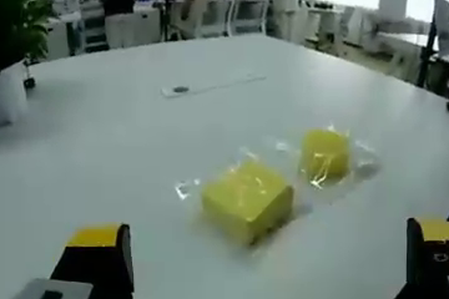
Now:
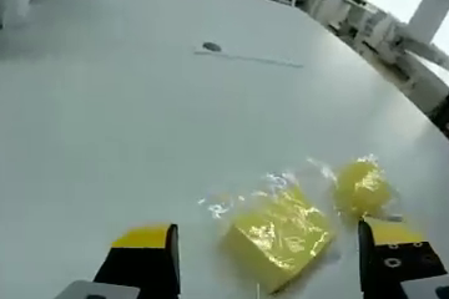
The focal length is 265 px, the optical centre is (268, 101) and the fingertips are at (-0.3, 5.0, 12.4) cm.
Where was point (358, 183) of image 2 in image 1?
[317, 145]
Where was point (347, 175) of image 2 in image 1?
[306, 142]
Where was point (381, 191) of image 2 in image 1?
[339, 145]
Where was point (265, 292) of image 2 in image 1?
[243, 244]
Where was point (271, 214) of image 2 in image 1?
[235, 182]
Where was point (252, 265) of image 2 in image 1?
[227, 225]
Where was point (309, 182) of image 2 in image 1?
[271, 156]
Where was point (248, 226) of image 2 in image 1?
[216, 194]
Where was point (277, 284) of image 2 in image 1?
[252, 236]
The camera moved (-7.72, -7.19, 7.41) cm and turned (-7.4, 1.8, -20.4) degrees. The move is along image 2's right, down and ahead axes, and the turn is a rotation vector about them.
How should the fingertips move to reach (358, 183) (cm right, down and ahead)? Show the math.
Same point in image 1: (317, 145)
Lens distortion: too large to triangulate
Depth by eye ≈ 31.0 cm
Right of the camera ≈ 11.4 cm
Down from the camera ≈ 10.4 cm
From the fingertips = (right, down, depth) − fingertips = (11.4, 10.4, 31.0) − (-0.3, 5.0, 12.4) = (11.7, 5.4, 18.6) cm
Between the fingers? no
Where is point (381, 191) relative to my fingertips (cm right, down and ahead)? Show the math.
Same point in image 1: (339, 145)
Lens distortion: too large to triangulate
Depth by eye ≈ 31.6 cm
Right of the camera ≈ 15.0 cm
Down from the camera ≈ 11.9 cm
From the fingertips = (right, down, depth) − fingertips = (15.0, 11.9, 31.6) − (-0.3, 5.0, 12.4) = (15.3, 6.9, 19.2) cm
Between the fingers? no
